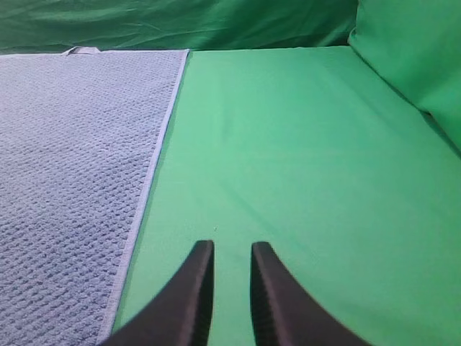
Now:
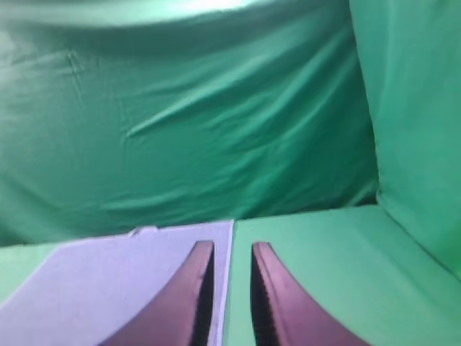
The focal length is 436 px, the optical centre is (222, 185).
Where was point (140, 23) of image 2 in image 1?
out of view
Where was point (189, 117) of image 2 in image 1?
out of view
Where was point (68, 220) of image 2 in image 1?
out of view
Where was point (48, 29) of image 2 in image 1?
out of view
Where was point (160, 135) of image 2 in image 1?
out of view
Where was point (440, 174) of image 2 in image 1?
out of view
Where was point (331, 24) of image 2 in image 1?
out of view
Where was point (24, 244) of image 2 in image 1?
out of view
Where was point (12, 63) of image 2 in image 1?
out of view
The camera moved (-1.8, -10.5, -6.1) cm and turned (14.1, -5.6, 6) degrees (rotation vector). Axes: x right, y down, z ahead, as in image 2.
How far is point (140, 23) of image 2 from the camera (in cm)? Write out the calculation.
Match in image 1: out of view, so can't triangulate
Depth by eye: about 70.0 cm
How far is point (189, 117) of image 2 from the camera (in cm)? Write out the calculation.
Match in image 1: out of view, so can't triangulate
Depth by eye: about 77.9 cm
